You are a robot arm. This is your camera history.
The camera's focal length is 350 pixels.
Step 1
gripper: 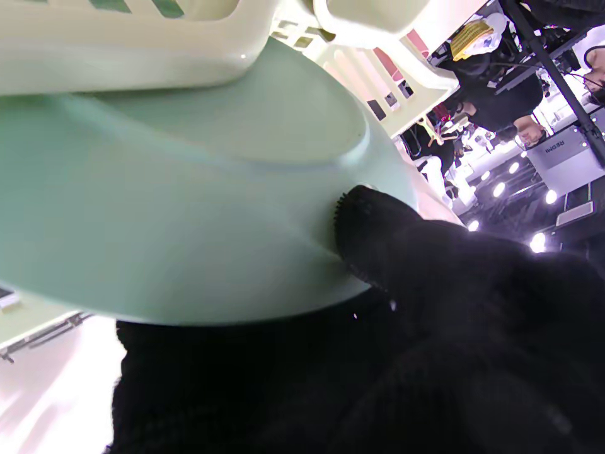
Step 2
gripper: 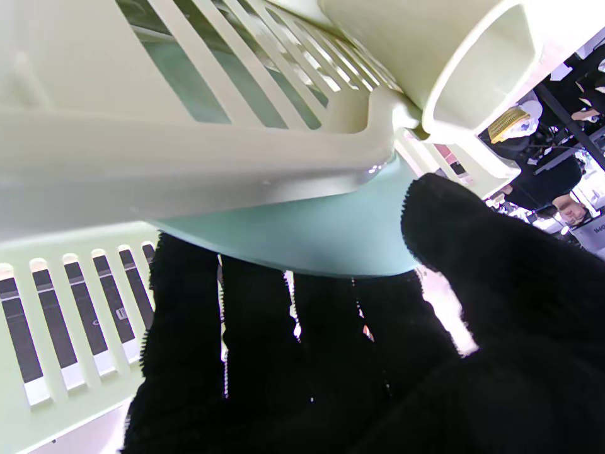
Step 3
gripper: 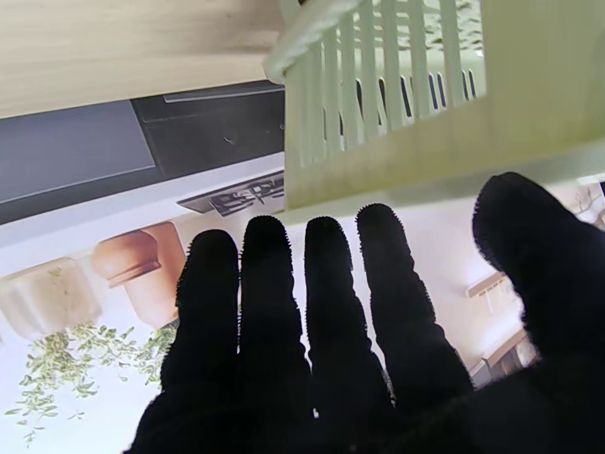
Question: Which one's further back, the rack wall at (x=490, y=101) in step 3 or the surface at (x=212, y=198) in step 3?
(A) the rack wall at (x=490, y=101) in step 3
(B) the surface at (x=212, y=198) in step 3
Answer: B

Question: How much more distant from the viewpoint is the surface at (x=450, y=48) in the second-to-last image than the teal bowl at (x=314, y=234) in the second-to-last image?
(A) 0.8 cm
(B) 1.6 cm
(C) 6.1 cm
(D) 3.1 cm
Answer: D

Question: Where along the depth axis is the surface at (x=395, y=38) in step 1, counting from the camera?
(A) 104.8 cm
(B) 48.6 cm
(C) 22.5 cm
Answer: C

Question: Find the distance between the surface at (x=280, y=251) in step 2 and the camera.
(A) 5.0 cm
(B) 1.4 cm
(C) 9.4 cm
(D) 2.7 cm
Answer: C

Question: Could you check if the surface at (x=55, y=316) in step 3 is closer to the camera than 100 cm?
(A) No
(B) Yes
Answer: B

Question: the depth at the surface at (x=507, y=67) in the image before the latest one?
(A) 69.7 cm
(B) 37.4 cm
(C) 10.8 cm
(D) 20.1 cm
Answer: D

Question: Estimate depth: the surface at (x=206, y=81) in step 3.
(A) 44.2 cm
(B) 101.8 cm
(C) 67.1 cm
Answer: A

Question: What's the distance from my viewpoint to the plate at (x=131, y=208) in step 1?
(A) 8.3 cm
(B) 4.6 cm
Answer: A

